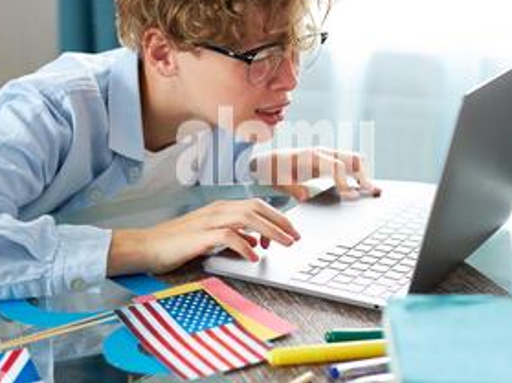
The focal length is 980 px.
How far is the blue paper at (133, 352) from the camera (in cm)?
96.6
